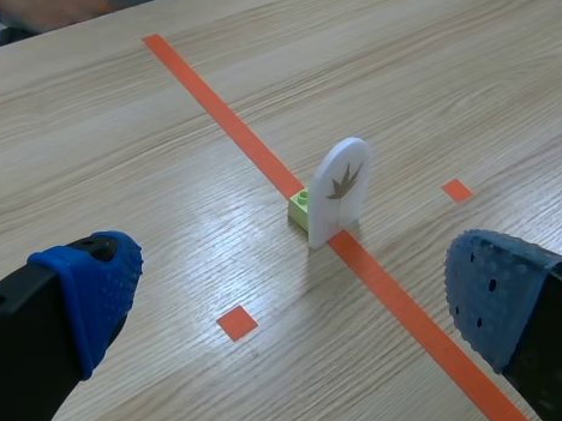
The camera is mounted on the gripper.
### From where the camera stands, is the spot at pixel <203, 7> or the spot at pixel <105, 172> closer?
The spot at pixel <105, 172>

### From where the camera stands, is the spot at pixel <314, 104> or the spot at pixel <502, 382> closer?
The spot at pixel <502, 382>

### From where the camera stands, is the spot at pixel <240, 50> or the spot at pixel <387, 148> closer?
The spot at pixel <387, 148>

